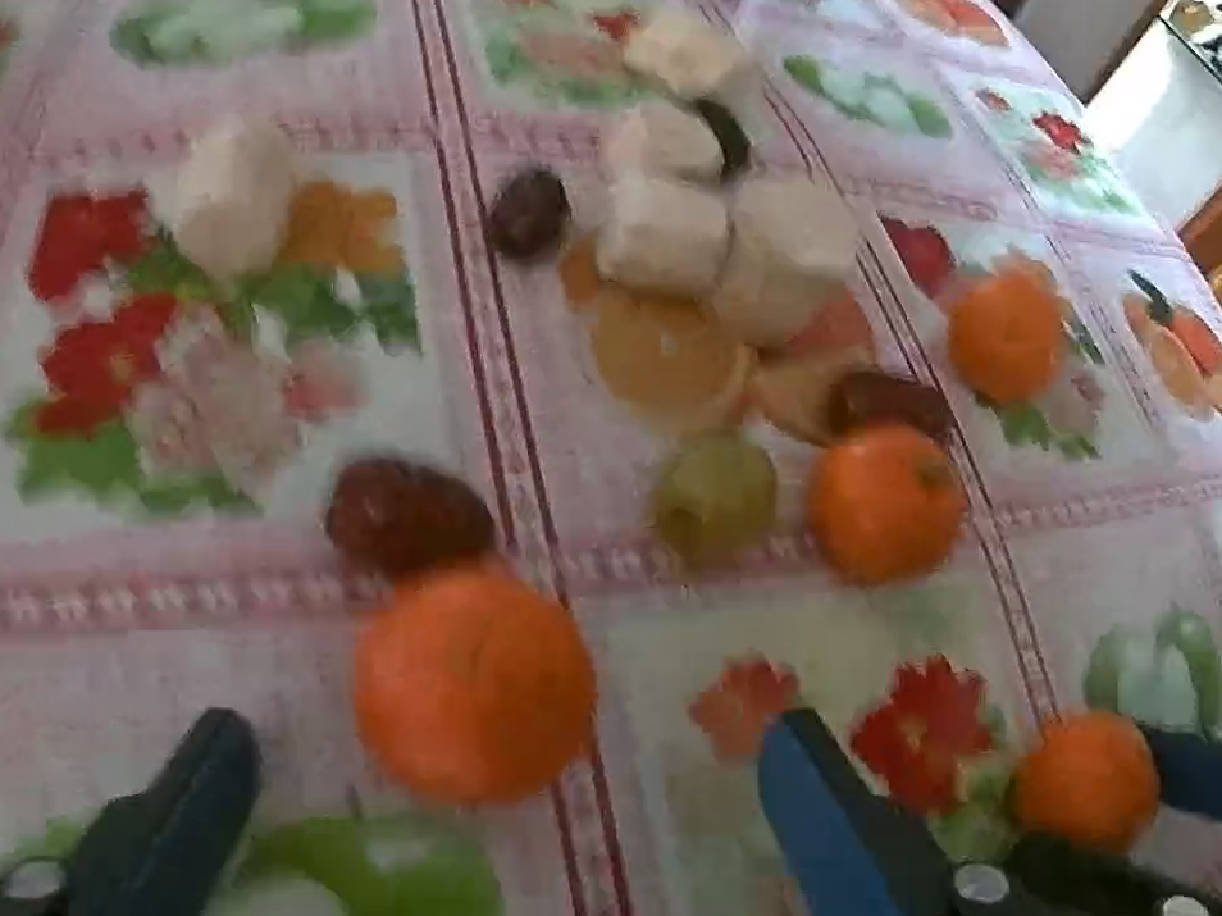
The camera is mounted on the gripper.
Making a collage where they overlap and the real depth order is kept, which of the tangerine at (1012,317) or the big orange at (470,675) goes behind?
the tangerine
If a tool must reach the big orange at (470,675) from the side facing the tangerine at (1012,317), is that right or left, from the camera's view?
right
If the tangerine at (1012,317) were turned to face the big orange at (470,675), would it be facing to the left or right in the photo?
left
